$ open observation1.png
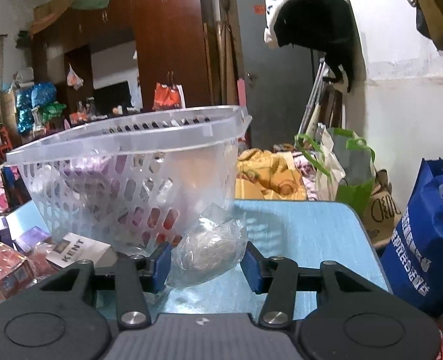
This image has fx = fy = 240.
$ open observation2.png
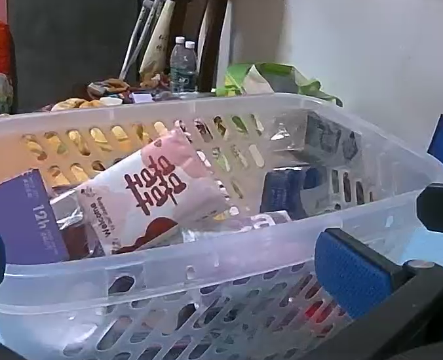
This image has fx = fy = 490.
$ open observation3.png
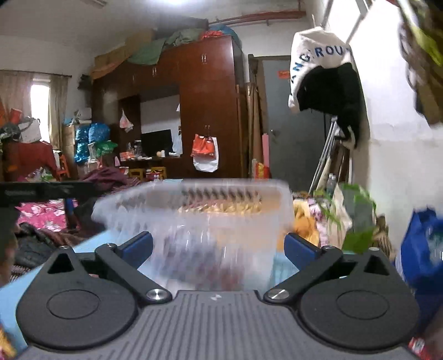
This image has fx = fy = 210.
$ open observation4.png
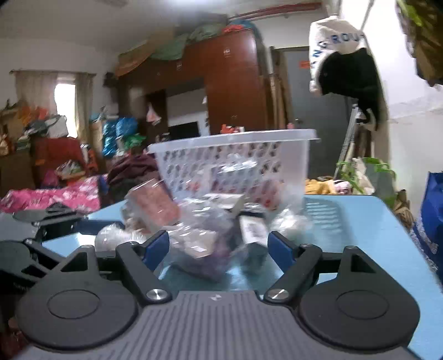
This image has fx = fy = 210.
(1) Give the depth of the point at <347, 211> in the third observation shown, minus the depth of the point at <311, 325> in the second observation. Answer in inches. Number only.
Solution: 14.1
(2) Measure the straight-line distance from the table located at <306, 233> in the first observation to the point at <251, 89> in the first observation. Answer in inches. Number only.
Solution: 98.7
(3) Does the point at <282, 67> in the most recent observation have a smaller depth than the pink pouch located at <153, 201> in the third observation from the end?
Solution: Nope.
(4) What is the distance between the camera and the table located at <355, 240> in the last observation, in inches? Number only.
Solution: 7.9
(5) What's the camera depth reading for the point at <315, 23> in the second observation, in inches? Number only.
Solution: 47.4
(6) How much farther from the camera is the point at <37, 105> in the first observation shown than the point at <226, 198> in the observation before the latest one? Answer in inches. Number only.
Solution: 77.7
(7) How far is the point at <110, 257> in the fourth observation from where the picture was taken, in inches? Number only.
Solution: 3.1
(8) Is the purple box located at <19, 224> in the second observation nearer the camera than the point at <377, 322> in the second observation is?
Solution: Nope.
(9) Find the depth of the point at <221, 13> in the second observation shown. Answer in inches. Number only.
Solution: 63.9
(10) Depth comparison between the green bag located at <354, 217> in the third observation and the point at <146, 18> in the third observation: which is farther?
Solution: point at <146, 18> in the third observation
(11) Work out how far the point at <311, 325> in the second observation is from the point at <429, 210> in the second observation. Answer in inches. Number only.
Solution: 5.0
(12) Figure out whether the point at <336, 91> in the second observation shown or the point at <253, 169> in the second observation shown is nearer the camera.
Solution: point at <253, 169> in the second observation shown
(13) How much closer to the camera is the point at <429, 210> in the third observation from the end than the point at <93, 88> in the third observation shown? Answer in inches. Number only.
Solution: 111.0
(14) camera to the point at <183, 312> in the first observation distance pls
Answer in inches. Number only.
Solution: 6.3
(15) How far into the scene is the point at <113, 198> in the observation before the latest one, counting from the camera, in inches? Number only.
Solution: 12.5
